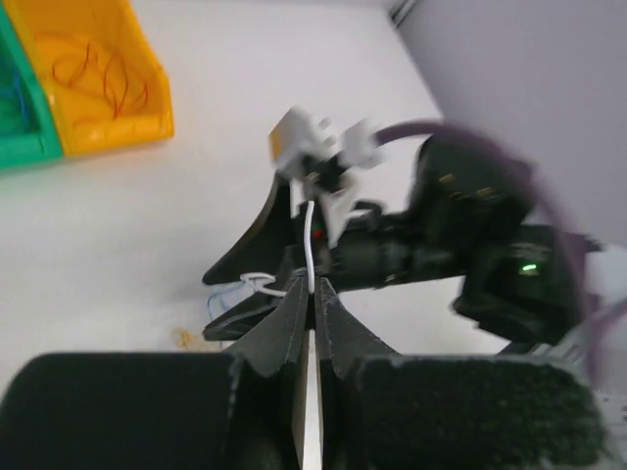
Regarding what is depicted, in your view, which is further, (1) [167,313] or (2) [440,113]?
(2) [440,113]

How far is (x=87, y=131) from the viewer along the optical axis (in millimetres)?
398

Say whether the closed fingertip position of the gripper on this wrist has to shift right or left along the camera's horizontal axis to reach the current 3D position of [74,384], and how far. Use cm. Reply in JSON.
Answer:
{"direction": "left", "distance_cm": 1.8}

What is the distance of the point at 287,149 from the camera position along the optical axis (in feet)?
0.699

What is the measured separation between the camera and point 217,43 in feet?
1.908

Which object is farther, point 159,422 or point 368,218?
point 368,218

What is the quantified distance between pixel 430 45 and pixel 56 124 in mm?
732

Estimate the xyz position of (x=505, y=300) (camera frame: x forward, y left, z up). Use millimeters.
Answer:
(262, -130, -40)

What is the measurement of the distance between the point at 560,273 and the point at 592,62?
543 millimetres

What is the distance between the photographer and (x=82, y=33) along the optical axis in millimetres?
464

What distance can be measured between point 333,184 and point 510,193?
0.101 meters

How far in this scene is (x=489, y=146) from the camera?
0.231 meters

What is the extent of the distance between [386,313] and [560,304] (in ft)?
1.042

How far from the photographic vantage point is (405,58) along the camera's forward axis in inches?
31.52

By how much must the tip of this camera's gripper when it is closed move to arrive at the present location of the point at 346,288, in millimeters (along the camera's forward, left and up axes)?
(129, -24, -17)

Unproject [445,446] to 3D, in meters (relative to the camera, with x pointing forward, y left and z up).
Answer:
(0.029, -0.010, -0.015)

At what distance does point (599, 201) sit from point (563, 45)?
0.880 feet

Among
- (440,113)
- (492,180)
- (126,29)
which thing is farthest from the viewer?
(440,113)

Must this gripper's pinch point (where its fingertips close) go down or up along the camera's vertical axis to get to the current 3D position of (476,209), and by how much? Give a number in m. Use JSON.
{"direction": "up", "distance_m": 0.036}

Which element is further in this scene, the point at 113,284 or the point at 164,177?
the point at 164,177

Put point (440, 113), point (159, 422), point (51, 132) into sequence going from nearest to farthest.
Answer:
point (159, 422) → point (51, 132) → point (440, 113)

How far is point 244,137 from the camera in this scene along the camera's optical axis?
54.5 cm

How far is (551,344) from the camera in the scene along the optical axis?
0.270 meters

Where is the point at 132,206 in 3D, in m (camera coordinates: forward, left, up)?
(0.441, 0.210, 0.041)

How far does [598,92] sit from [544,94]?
8.1 cm

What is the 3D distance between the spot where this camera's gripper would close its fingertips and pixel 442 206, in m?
0.119

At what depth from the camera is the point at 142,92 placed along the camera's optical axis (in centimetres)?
46.5
